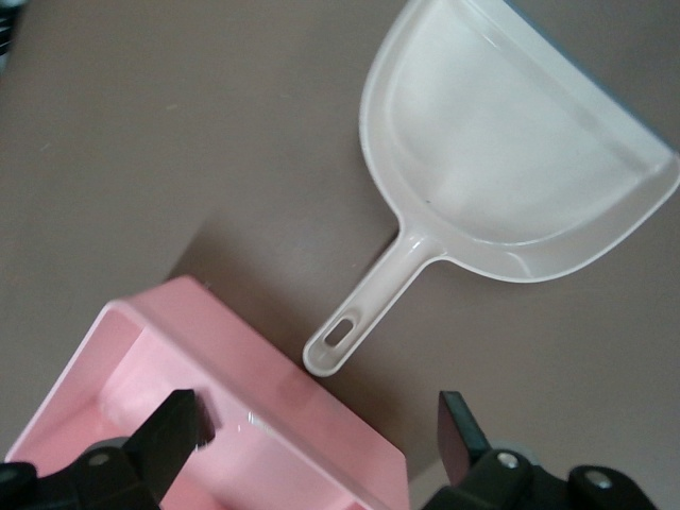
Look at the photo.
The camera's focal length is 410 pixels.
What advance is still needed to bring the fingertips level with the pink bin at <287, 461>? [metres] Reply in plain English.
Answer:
Depth-wise, along the approach, the pink bin at <287, 461> lies in front of the fingers by 0.273m.
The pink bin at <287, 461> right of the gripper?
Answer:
no
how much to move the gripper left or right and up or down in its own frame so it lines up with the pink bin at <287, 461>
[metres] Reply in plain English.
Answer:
The sideways and vertical offset from the gripper's axis to the pink bin at <287, 461> is 0.052m left and 0.185m down.
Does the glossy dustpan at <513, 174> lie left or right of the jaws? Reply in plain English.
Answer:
With the gripper as reference, the glossy dustpan at <513, 174> sits to the right.
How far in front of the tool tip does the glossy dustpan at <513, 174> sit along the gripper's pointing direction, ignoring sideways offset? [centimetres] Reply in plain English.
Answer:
For the fingertips to be even with the glossy dustpan at <513, 174>, the arm must advance 17.4cm.
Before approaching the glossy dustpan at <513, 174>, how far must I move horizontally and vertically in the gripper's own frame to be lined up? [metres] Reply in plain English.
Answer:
The sideways and vertical offset from the gripper's axis to the glossy dustpan at <513, 174> is 0.146m right and 0.115m up.
